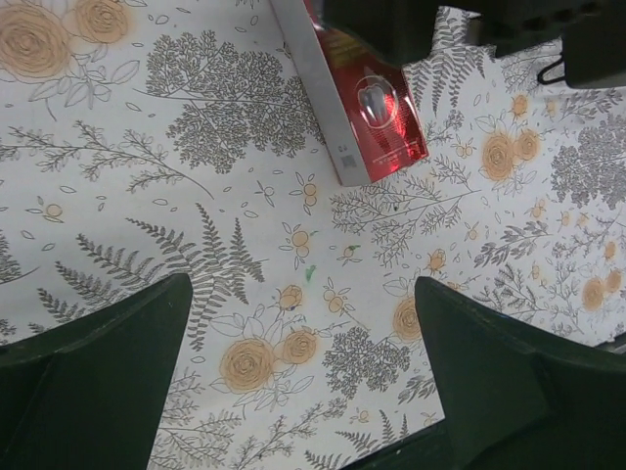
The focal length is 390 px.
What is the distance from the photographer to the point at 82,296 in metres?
0.230

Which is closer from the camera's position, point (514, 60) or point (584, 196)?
point (514, 60)

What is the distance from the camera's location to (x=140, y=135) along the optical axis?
0.235m

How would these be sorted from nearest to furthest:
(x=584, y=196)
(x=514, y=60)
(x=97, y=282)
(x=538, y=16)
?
(x=538, y=16) → (x=97, y=282) → (x=514, y=60) → (x=584, y=196)

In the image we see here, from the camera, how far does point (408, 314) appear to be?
1.086 ft

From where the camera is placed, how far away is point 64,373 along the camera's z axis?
0.074m

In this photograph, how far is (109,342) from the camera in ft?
0.297

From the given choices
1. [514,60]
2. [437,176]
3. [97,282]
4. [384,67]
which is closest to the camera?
[97,282]

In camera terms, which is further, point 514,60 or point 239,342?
point 514,60

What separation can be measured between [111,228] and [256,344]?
0.125 m

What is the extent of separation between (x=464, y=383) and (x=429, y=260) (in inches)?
9.48

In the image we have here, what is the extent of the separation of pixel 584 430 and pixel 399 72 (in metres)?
0.246

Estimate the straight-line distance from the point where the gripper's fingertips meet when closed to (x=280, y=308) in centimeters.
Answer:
13.9

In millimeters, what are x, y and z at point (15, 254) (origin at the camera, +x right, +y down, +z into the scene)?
(-164, 9, 215)

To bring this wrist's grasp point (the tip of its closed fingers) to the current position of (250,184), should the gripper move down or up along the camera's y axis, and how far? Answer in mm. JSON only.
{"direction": "up", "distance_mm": 55}

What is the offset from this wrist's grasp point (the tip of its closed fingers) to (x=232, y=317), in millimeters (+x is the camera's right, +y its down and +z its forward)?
(-50, 37, 119)

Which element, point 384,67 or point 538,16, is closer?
point 538,16

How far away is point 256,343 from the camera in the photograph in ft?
0.911

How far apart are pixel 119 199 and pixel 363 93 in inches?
6.62

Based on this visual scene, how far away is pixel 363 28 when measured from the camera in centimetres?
17.4

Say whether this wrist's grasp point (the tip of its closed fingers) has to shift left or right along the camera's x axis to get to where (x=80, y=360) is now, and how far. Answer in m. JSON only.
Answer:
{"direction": "left", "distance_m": 0.046}

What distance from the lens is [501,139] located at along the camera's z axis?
35.8 centimetres

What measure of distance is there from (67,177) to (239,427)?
0.203 meters

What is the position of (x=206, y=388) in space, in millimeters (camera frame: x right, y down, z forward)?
(-68, 104, 266)

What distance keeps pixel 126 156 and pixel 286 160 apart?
4.11 inches

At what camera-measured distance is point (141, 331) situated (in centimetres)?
10.7

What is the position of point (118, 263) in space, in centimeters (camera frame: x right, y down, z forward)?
(-11.6, 1.6, 23.7)
